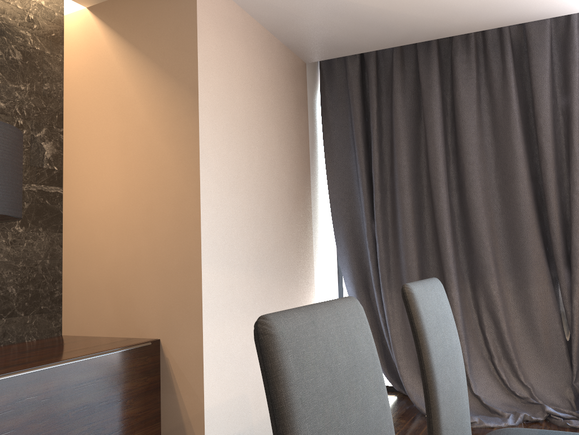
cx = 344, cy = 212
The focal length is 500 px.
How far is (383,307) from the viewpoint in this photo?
364 cm

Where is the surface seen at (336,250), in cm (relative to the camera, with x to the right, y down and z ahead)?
(-6, 31, 406)

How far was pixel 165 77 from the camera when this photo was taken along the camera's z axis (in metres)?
2.52

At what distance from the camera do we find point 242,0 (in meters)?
2.79

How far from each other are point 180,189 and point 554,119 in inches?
98.7

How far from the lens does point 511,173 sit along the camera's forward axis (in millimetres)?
3417

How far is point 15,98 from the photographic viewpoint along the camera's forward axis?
2.58 metres

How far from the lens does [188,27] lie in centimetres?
248

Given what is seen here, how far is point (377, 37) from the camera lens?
10.9ft

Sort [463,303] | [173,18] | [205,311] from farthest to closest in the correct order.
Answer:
[463,303] > [173,18] > [205,311]

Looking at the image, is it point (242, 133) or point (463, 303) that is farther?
point (463, 303)

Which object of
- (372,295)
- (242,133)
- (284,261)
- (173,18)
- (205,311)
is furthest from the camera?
(372,295)

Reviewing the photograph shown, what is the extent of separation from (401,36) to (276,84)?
898 millimetres

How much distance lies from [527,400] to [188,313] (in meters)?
2.18

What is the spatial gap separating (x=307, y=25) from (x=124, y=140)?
1.33m

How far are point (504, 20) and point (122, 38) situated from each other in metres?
2.29

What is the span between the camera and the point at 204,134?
2441 mm

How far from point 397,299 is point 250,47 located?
1.95m

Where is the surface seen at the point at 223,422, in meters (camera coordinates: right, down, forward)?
(-0.59, 1.02, 2.42)

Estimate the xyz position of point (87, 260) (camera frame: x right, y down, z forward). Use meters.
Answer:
(-1.38, 0.26, 2.67)

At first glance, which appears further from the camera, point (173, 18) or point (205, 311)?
point (173, 18)

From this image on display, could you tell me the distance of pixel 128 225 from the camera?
8.39 ft

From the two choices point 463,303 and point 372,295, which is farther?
point 372,295
